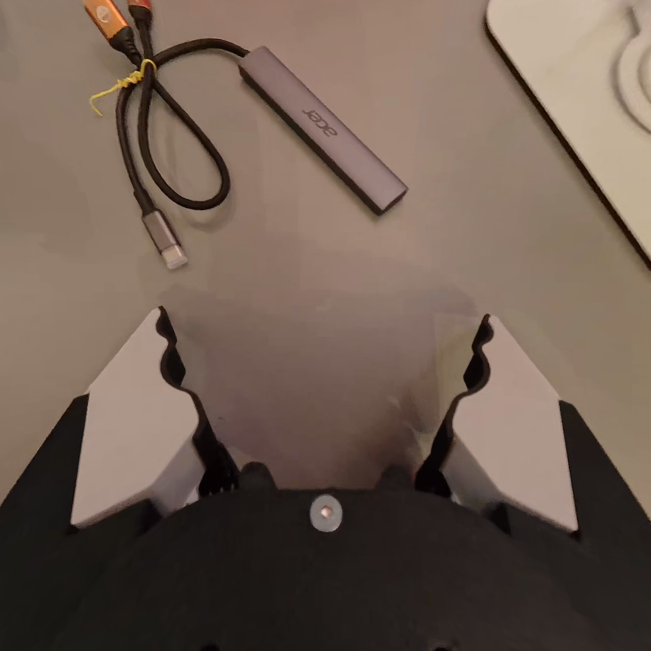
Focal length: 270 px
Which is closer to where the photo was taken from, the hub @ 322,130 or the spot at 129,461?
[A] the spot at 129,461
[B] the hub @ 322,130
[A] the spot at 129,461
What depth would a depth sensor at the camera report for the loose grey USB-C plug @ 163,237?
[A] 139 millimeters
[B] 87 millimeters
[A] 139 millimeters
Range to the spot at 473,267?
[A] 27 millimeters
[B] 48 millimeters
[C] 150 millimeters
[D] 85 millimeters
[C] 150 millimeters
How far would I have to move to get from the loose grey USB-C plug @ 163,237 to the hub @ 322,130 in a straight line?
[A] 103 millimeters
[B] 56 millimeters
[C] 189 millimeters
[D] 347 millimeters
[A] 103 millimeters
What is the distance between the camera and the spot at 409,240?
[A] 77 millimeters
[B] 152 millimeters
[B] 152 millimeters
How much distance separates the camera from the spot at 84,462?
[A] 61 millimeters
[B] 119 millimeters
[A] 61 millimeters
How much distance separates the camera from the spot at 290,49?
[A] 261 millimeters
[B] 170 millimeters
[B] 170 millimeters
Tell me how far into the scene the spot at 202,65 sits, measured from the camera.
[A] 165 millimeters
[B] 50 millimeters
[C] 111 millimeters
[D] 75 millimeters
[A] 165 millimeters
